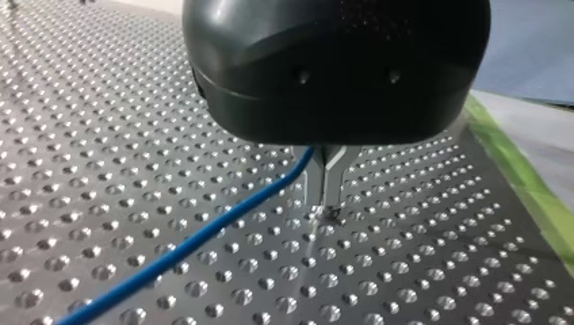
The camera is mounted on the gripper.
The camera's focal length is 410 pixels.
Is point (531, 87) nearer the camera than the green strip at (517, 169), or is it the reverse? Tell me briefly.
Going with the green strip at (517, 169).
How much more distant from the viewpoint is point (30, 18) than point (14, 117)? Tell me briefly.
Approximately 19.7 cm.
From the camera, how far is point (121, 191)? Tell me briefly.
About 23.2 cm.
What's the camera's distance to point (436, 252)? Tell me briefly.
Maybe 23.9 cm.
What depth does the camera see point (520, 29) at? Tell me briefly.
Estimated at 84.9 cm.
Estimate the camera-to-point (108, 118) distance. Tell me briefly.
It's 30.1 cm away.
